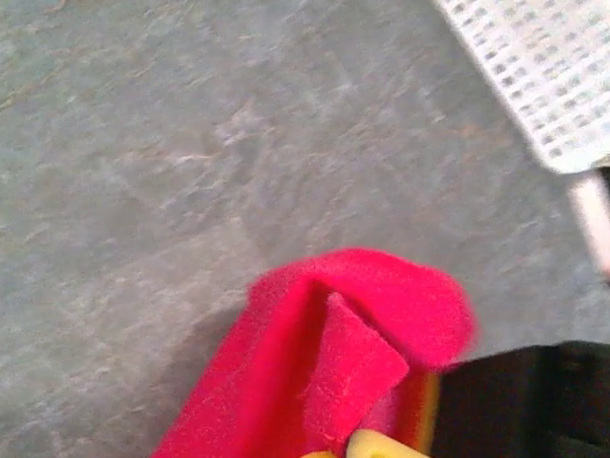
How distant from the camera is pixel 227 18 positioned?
278mm

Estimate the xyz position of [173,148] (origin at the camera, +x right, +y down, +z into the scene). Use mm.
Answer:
(-58, -35, 244)

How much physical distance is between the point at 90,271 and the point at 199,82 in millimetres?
103

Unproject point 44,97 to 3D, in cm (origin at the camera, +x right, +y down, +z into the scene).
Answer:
(-10.6, -5.3, 22.8)

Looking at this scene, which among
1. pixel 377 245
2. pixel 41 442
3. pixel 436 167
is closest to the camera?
pixel 41 442

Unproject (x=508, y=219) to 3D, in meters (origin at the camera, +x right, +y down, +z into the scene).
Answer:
(0.124, -0.006, 0.319)

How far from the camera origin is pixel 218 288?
232 mm

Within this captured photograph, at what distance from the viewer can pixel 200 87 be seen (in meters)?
0.259

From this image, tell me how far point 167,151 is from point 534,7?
0.198 meters

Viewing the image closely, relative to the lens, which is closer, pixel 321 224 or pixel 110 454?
pixel 110 454

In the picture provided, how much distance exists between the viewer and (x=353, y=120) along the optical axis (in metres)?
0.292

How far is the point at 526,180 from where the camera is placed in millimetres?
337

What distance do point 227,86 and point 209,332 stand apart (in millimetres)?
119

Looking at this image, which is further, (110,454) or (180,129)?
(180,129)

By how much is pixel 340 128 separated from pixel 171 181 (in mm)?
96

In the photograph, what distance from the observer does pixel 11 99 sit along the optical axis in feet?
0.728

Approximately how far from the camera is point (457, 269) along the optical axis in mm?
290

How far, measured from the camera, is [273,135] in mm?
268

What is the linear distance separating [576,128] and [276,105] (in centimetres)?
17.0

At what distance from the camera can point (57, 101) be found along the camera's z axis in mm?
229

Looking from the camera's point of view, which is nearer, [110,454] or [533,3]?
[110,454]

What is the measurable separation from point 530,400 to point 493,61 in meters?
0.249

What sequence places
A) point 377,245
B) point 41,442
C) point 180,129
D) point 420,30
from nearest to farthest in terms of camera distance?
point 41,442, point 180,129, point 377,245, point 420,30
